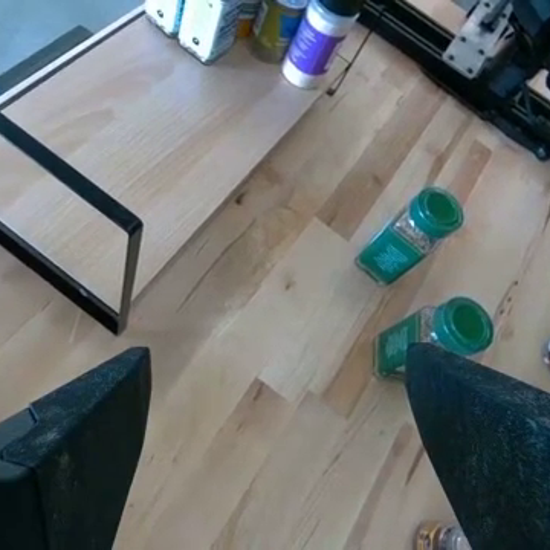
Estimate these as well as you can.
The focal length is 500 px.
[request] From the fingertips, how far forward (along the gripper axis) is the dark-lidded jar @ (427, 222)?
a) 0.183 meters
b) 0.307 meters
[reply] b
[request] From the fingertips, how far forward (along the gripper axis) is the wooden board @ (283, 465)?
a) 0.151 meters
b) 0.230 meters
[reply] b
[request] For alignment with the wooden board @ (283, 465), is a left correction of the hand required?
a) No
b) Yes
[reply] a
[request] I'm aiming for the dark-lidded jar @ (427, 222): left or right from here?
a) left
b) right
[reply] b
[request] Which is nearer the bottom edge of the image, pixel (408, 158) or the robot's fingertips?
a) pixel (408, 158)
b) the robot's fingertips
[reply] b
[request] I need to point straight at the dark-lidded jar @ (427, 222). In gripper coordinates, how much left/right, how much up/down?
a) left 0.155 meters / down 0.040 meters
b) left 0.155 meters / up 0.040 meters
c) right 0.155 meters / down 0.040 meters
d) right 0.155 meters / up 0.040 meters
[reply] c
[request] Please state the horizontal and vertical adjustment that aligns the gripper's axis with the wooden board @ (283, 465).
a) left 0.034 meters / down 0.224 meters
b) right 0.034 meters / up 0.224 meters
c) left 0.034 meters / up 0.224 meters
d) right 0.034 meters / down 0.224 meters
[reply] d
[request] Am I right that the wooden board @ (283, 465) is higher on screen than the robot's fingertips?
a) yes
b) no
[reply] b
